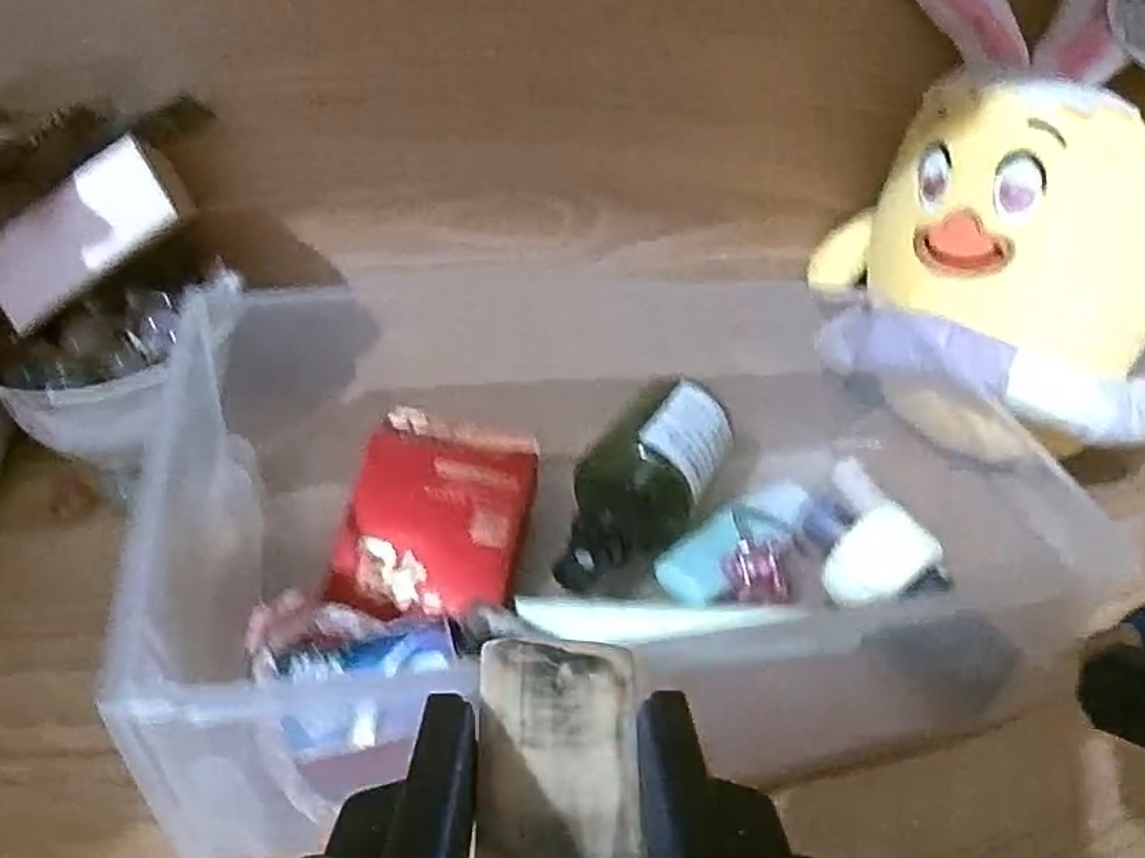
The red packet located at (434,520) and the dark green bottle located at (647,471) sit about 68 millimetres from each other.
The dark green bottle located at (647,471) has a width of 41 millimetres.
The estimated depth of the dark green bottle located at (647,471) from the camera is 266 millimetres.
